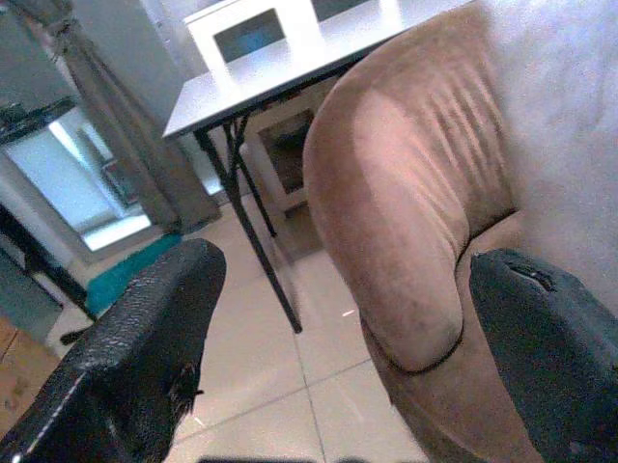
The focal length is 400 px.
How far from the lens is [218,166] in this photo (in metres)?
0.862

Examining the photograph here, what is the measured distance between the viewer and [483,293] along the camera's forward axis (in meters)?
0.096

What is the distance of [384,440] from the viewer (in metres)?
0.847

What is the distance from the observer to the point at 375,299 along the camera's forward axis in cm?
48.3

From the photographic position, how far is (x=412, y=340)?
1.602 feet

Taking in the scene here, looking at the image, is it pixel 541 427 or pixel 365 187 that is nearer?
pixel 541 427

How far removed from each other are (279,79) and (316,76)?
0.260ft

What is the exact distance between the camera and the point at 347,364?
1022 mm

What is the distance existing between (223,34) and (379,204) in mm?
987

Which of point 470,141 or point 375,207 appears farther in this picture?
point 470,141

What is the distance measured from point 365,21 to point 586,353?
41.63 inches

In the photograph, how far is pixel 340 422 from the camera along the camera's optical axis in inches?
35.73

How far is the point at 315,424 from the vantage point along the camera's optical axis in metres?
0.921

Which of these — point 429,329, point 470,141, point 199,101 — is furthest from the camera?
point 199,101

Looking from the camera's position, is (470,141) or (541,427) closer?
(541,427)

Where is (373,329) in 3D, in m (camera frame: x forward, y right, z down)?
(0.524, 0.078, 0.129)

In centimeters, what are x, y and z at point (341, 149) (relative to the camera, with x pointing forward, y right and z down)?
(54.7, 3.7, -11.5)

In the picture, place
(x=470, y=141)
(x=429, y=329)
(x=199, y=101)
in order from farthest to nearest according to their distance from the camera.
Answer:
(x=199, y=101), (x=470, y=141), (x=429, y=329)

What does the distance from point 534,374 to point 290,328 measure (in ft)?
3.713

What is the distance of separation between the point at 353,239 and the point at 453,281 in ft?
0.447

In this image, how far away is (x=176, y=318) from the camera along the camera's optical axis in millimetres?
72

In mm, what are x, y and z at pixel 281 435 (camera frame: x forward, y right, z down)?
(927, -80, 481)

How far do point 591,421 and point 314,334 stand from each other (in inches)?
43.19
